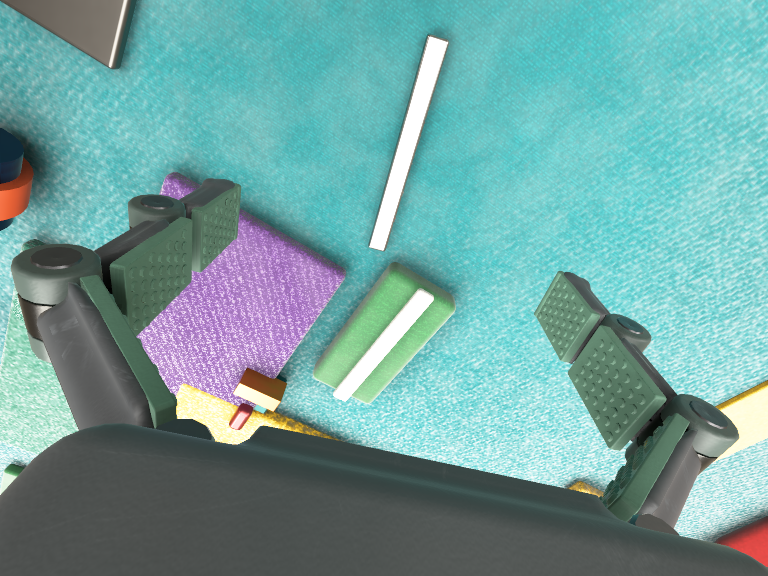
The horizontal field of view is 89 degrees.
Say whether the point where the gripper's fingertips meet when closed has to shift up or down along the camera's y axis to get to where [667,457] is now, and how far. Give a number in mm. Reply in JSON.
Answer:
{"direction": "down", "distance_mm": 53}

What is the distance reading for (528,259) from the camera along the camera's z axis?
380 millimetres

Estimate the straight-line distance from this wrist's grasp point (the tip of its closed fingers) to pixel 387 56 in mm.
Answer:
207

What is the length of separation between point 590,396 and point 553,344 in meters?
0.031

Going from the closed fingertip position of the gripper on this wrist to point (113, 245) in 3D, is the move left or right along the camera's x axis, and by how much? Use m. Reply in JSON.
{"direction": "left", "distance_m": 0.077}

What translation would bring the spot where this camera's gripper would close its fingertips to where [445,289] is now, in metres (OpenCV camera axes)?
(0.057, 0.017, 0.232)

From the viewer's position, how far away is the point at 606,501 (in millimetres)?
79

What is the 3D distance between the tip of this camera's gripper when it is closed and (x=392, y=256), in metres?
0.216

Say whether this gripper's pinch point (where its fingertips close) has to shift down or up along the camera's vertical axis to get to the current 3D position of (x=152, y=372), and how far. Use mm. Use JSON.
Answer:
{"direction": "down", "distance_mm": 30}

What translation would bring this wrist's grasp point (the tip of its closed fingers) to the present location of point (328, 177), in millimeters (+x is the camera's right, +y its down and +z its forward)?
(-56, -84, 177)

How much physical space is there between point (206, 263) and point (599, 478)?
24.31 inches

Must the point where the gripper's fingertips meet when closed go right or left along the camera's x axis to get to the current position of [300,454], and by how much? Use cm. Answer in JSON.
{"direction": "left", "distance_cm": 1.7}

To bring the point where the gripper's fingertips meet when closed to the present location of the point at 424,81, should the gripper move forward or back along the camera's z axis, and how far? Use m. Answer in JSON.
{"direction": "forward", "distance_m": 0.128}

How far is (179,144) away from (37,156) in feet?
0.438

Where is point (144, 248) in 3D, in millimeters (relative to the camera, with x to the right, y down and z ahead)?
(-63, -10, 102)

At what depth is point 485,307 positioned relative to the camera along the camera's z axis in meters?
0.411

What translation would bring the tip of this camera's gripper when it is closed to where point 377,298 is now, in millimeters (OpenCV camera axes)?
(-13, 25, 209)

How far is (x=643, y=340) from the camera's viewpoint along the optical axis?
13.3cm

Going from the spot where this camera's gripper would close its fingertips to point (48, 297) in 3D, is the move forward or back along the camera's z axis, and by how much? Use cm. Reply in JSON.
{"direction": "back", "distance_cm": 8.5}

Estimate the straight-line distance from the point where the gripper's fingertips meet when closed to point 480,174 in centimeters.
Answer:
20.6
